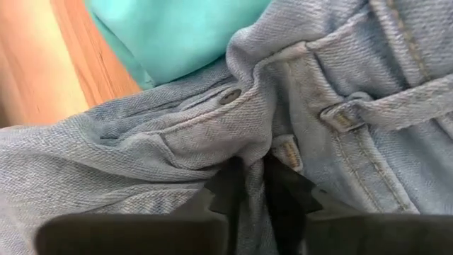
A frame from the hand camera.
Would the turquoise cloth at pixel x=167, y=35 be too far for the gripper if its fingertips can move just 3 cm?
Options: Yes | No
Yes
Hey, is the denim at pixel x=337, y=66 more than 11 cm away from the gripper's fingertips if you measure in a straight line?
Options: No | Yes
No
